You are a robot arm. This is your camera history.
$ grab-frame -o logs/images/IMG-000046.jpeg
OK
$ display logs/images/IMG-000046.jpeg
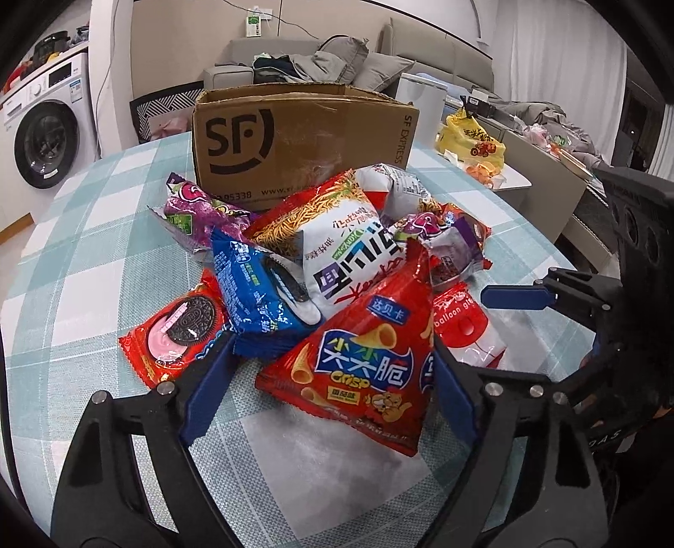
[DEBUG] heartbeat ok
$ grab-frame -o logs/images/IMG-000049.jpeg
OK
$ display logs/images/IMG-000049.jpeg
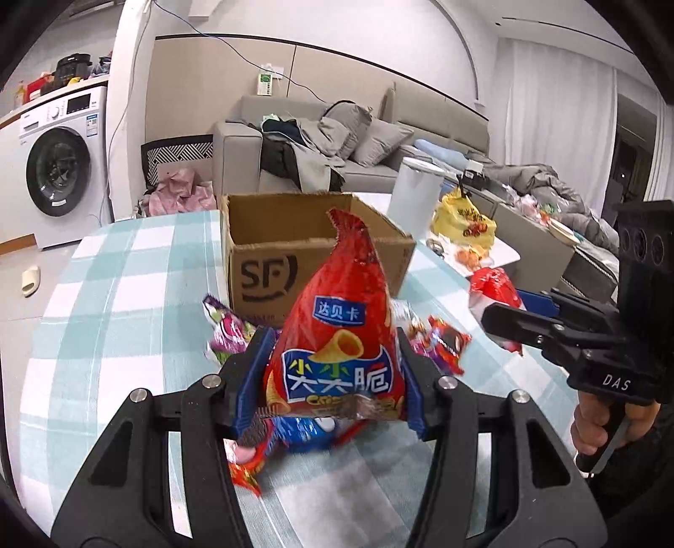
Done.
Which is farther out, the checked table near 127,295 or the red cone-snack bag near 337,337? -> The checked table is farther.
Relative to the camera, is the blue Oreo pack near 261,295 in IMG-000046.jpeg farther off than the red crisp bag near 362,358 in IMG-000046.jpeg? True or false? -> true
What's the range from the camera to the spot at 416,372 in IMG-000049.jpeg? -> Approximately 80 mm.
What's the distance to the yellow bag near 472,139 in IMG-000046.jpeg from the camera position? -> Maybe 780 mm.
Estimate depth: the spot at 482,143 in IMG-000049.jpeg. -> The spot at 482,143 in IMG-000049.jpeg sits about 3101 mm away.
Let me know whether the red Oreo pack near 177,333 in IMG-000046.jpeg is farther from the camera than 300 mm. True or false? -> false
